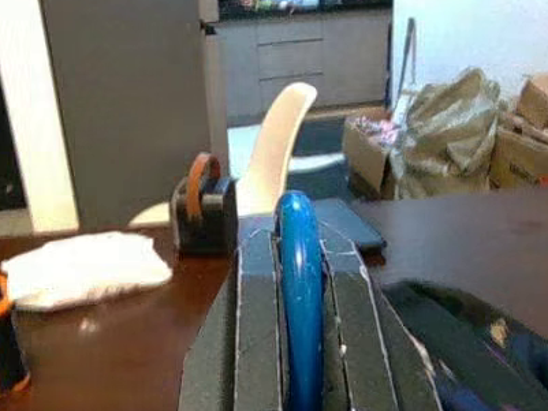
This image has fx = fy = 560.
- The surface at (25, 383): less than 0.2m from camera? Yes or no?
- No.
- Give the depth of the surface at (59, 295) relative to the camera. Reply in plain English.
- The range from the camera to the surface at (59, 295) is 491mm.
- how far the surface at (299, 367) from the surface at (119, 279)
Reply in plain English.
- The surface at (299, 367) and the surface at (119, 279) sit about 461mm from each other.
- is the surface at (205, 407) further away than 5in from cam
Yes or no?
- No.
